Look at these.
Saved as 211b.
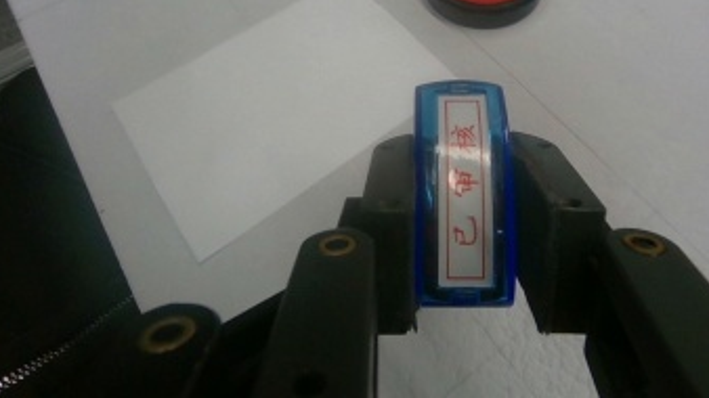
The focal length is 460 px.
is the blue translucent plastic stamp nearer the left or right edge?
Right.

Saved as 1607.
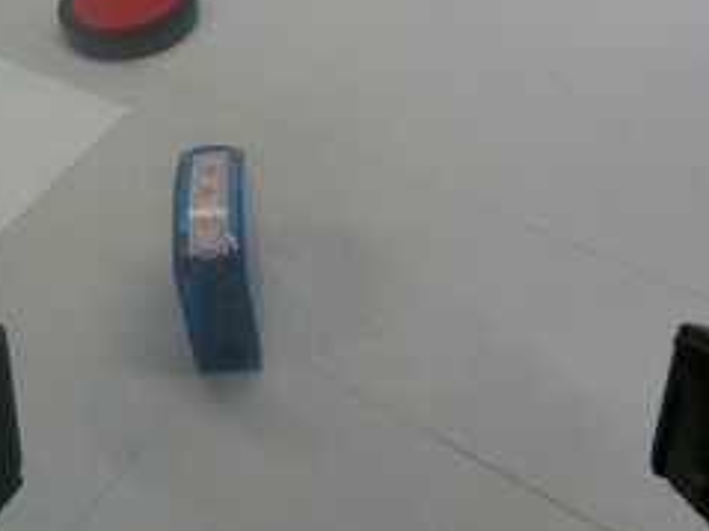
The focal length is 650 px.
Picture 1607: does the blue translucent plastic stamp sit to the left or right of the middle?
Left.

